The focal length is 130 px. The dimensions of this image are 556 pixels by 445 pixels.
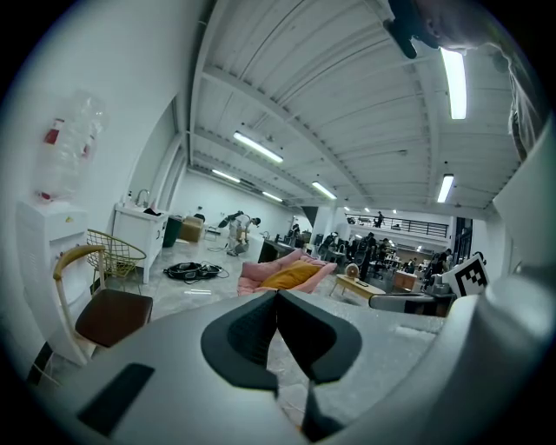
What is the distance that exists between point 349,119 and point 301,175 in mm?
2691

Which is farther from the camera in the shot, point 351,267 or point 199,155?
point 199,155

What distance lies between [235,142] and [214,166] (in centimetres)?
191.5

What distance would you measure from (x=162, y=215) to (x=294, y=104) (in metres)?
2.530

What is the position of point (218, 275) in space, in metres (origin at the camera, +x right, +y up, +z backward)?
(-0.991, -0.869, -2.051)

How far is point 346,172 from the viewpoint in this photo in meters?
3.062

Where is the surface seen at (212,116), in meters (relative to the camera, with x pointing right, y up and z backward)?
(-1.412, 2.372, -2.238)

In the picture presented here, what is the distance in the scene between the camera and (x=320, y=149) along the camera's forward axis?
243.4 centimetres

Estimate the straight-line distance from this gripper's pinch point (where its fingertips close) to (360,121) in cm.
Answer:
262.8

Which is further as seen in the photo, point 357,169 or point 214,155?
point 214,155

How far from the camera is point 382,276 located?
3.706 m

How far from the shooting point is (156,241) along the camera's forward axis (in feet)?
4.629

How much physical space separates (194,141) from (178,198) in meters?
2.379

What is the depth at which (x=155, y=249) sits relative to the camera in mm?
1453

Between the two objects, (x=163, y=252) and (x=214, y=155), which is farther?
(x=214, y=155)

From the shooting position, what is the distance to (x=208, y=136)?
2.876 meters

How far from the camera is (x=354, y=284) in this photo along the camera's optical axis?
2.055 m

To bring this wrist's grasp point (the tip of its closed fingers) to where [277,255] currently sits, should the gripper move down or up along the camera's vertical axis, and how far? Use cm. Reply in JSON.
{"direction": "down", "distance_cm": 58.1}

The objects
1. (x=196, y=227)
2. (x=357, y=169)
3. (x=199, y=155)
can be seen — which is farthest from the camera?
(x=199, y=155)

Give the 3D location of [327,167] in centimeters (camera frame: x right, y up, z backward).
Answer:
(137.6, 155.8, -330.5)

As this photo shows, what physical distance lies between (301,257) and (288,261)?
0.491ft

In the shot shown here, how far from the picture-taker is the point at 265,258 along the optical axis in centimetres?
282.2

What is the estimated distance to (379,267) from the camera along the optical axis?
3.995 metres

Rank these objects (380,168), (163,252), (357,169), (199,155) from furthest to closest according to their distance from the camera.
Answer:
(199,155)
(357,169)
(380,168)
(163,252)

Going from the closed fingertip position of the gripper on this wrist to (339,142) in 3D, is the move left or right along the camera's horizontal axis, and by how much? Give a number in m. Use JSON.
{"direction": "right", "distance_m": 1.245}

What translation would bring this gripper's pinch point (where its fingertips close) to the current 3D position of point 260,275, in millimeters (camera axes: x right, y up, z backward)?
(-180, -465, -1169)

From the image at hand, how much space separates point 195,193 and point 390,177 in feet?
21.350
